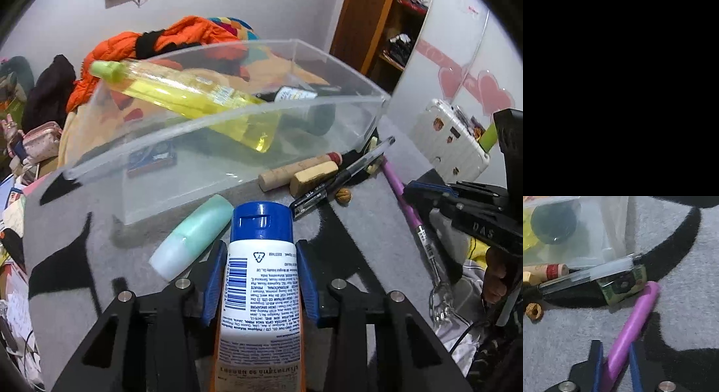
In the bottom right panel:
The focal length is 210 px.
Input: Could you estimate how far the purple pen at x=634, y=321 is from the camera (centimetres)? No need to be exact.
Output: 13
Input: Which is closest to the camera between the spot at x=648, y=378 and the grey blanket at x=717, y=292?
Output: spot at x=648, y=378
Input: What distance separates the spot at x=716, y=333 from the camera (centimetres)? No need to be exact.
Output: 13
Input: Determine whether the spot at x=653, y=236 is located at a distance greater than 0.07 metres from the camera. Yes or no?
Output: yes
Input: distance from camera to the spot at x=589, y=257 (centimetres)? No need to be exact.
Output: 16
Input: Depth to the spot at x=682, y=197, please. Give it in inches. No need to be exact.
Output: 8
